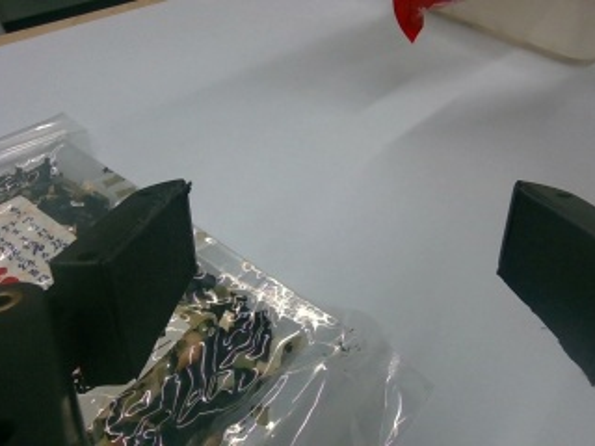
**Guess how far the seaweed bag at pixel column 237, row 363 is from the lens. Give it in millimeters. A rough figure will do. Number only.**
149

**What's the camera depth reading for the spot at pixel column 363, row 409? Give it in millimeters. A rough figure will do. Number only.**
144

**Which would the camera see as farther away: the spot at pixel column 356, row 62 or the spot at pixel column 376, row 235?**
spot at pixel column 356, row 62

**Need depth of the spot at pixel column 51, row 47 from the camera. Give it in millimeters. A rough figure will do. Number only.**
346

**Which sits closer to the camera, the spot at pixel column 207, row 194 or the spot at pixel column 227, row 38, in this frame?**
spot at pixel column 207, row 194

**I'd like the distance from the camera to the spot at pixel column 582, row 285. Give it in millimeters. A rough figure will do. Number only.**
74

